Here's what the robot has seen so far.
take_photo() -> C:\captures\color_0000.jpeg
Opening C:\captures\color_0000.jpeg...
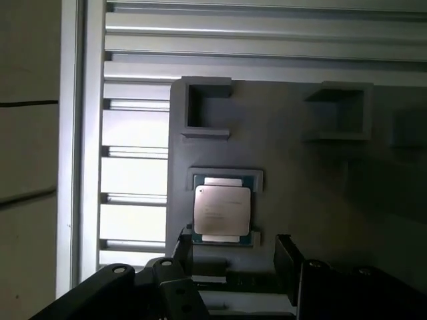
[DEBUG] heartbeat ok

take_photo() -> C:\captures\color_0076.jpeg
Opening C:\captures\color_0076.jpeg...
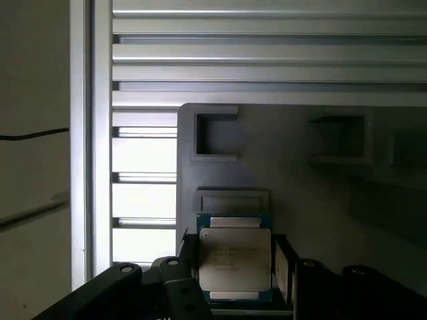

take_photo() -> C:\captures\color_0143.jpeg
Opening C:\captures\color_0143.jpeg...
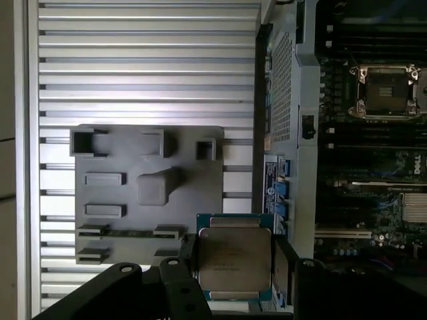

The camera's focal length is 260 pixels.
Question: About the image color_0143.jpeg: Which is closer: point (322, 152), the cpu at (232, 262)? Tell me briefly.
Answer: The closer one is the cpu at (232, 262).

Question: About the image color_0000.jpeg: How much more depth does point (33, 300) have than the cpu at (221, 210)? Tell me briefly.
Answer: It's 901 mm deeper.

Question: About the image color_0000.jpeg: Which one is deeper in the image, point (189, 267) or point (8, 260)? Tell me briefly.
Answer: point (8, 260)

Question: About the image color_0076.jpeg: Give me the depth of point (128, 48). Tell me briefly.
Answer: Looks like 224 mm.

